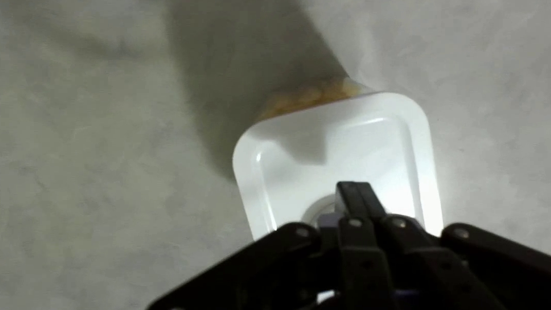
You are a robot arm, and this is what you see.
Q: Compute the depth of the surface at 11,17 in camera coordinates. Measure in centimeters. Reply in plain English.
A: Seen from the camera, the surface at 11,17 lies at a depth of 33.9 cm.
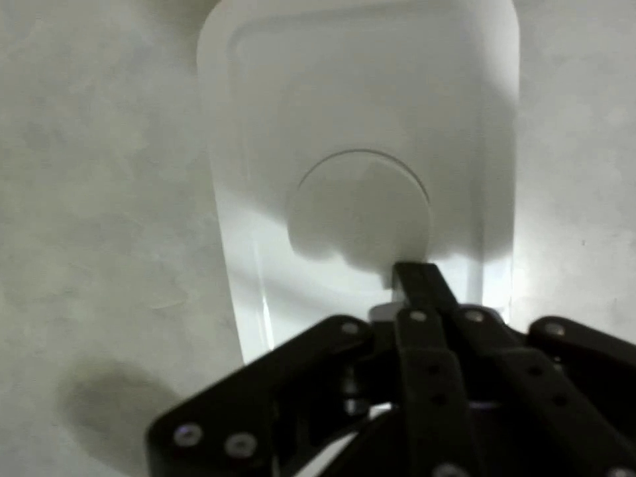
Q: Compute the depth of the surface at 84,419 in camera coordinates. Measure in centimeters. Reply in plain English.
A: Seen from the camera, the surface at 84,419 lies at a depth of 45.7 cm.
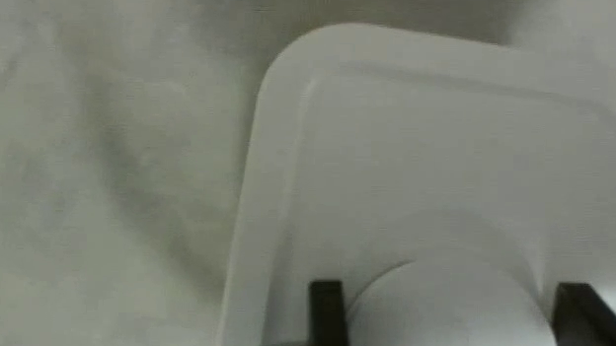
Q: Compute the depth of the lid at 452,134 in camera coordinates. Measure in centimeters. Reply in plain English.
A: Seen from the camera, the lid at 452,134 lies at a depth of 17.8 cm.
